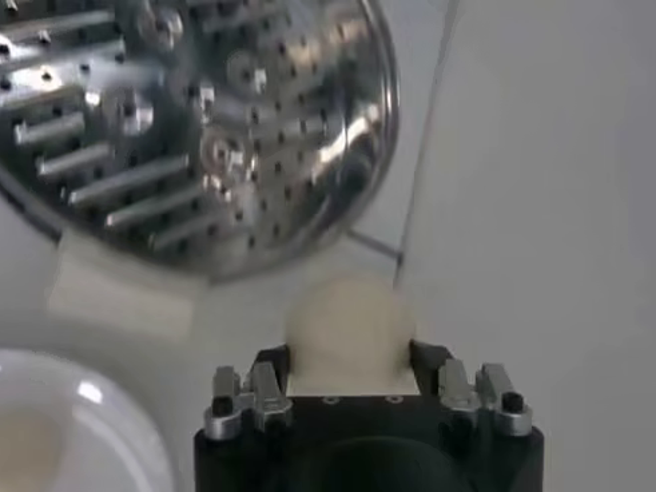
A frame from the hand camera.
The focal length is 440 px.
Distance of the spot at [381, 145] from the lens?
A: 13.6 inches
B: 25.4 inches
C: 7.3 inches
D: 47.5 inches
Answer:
A
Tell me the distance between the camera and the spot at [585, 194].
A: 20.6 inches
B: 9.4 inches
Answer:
A
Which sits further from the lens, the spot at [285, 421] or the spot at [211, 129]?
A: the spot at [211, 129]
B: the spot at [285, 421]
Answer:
A
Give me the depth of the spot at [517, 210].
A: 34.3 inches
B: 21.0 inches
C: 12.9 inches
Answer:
B
